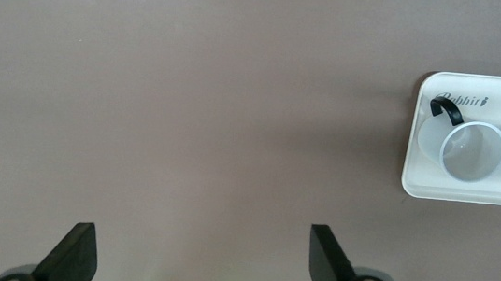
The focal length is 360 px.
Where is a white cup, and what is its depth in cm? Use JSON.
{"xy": [468, 150], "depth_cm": 59.0}
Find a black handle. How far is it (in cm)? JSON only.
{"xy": [439, 103], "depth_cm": 55.2}
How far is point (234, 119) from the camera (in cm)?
62.4
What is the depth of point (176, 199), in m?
0.663
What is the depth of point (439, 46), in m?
0.578
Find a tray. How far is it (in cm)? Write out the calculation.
Position in the image: (485, 98)
Edge pixels: (460, 201), (471, 75)
Size in pixels = sqrt((471 - 460)^2 + (201 - 75)^2) = 126 px
Real size: about 22.3 cm
Distance from the camera = focal length * real size / size in pixels = 360 * 22.3 / 126 = 63.7 cm
